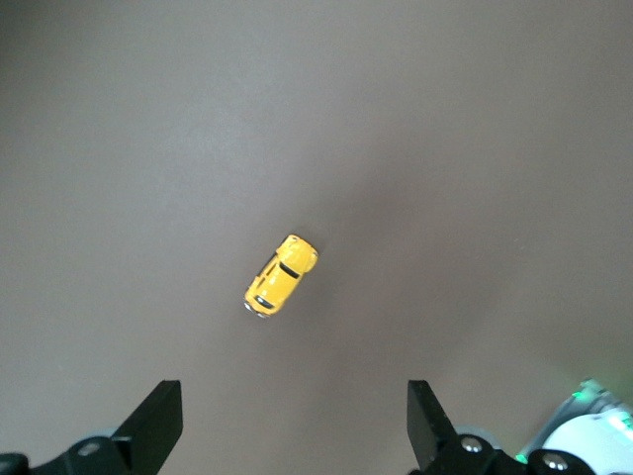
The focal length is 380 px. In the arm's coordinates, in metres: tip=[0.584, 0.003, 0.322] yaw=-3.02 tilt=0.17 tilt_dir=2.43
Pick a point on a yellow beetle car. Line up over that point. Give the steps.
Yellow beetle car: at (282, 274)
Going straight down, the gripper lands at: (280, 236)
Error right in the picture: about -0.001 m
Error up in the picture: about -0.038 m
Picture right, in the arm's axes = (cos(yaw), sin(yaw)) = (cos(-3.02), sin(-3.02)) = (-0.993, -0.121)
Picture up, in the arm's axes = (-sin(yaw), cos(yaw)) = (0.121, -0.993)
Move = error right * picture right + error up * picture up = -0.001 * (-0.993, -0.121) + (-0.038) * (0.121, -0.993) = (-0.004, 0.038) m
Goal = tip + move = (0.584, 0.003) + (-0.004, 0.038) = (0.580, 0.041) m
Length of the move = sqrt((-0.004)^2 + 0.038^2) = 0.038 m
Lined up already (within 0.02 m)? 0.038 >= 0.02, so no
